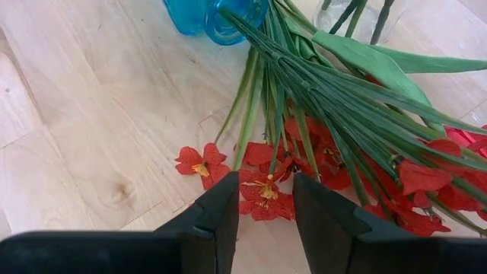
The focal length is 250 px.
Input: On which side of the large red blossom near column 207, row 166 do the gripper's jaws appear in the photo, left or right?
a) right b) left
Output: a)
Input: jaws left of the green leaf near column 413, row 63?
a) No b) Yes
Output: b)
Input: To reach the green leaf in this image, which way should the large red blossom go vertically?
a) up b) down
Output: a)
